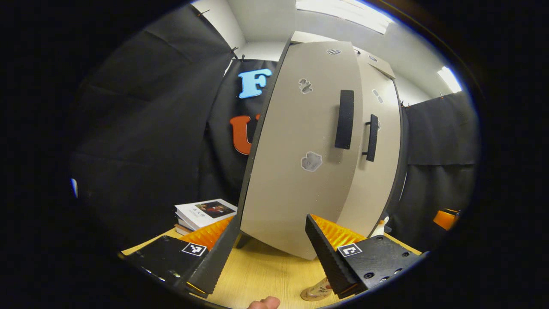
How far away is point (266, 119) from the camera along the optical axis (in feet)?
1.231

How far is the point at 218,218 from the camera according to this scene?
474mm

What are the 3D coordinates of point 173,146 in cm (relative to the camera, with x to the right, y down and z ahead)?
(-59.4, -7.0, 63.4)

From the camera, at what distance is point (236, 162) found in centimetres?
94.2

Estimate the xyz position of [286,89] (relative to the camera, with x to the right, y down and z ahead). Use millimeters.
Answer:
(26, -219, 349)

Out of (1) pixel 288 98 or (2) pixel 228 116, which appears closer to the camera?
(1) pixel 288 98

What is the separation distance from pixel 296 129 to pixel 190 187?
850 mm

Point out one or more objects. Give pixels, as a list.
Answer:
- wooden table (266, 275)

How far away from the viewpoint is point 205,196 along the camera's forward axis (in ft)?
3.109

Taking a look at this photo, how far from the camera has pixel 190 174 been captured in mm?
790

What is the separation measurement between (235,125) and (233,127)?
0.019m

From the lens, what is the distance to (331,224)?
0.392 feet

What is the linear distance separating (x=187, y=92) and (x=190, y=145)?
39.0cm

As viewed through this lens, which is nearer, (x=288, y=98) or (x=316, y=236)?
(x=316, y=236)

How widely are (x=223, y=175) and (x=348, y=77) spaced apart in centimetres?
97.8

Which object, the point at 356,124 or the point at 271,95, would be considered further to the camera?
the point at 271,95

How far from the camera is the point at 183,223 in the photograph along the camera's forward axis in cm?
39.0

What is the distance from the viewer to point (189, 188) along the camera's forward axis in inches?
30.90
